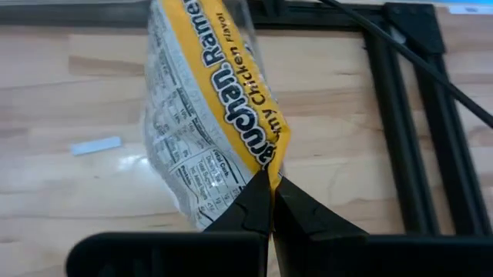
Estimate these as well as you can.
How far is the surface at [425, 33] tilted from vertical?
89 deg
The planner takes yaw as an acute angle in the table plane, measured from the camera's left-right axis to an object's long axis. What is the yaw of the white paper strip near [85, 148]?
13 deg
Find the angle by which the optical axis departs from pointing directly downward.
15 deg
